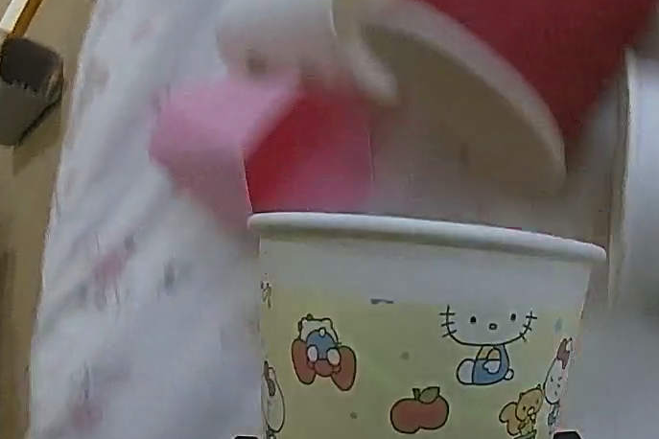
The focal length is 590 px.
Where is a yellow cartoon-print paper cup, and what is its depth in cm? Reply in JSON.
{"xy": [416, 345], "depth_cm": 8.8}
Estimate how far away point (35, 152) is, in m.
1.27
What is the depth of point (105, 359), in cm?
27.6
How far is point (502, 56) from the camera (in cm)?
15.1
